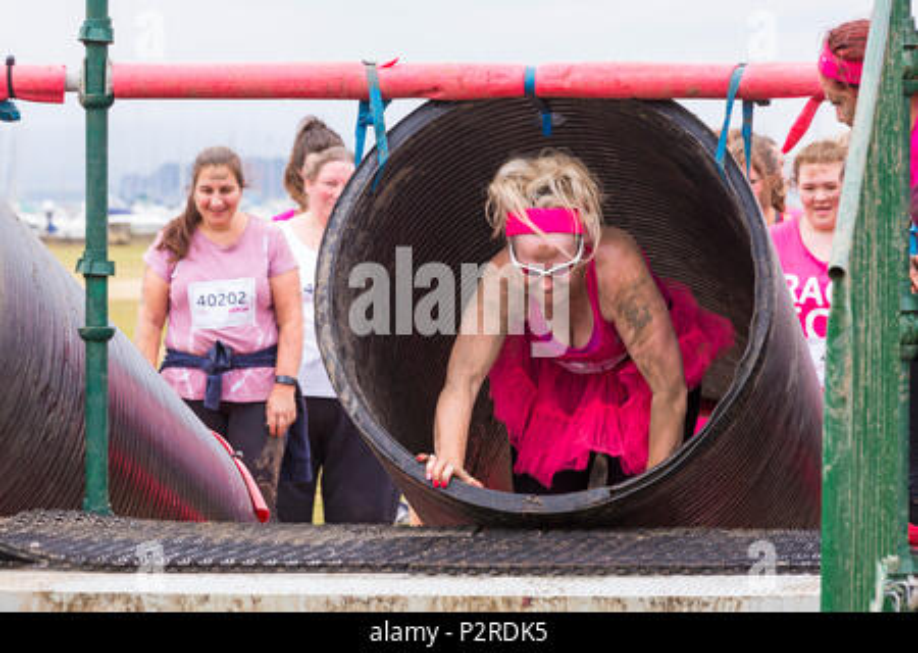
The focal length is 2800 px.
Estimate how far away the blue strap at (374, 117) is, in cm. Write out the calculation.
Edge pixels: (375, 63), (373, 187)
True size ≈ 34.6 cm
Size in pixels = √((375 − 373)² + (187 − 63)²) = 124 px
Depth = focal length × true size ÷ size in pixels = 2800 × 34.6 ÷ 124 = 781.3 cm
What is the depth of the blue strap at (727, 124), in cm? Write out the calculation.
Edge pixels: (744, 63), (722, 172)
True size ≈ 30.3 cm
Size in pixels = √((744 − 722)² + (172 − 63)²) = 111 px
Depth = focal length × true size ÷ size in pixels = 2800 × 30.3 ÷ 111 = 764.3 cm
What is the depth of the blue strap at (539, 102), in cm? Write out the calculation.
Edge pixels: (525, 67), (550, 136)
True size ≈ 19.9 cm
Size in pixels = √((550 − 525)² + (136 − 67)²) = 73 px
Depth = focal length × true size ÷ size in pixels = 2800 × 19.9 ÷ 73 = 763.3 cm
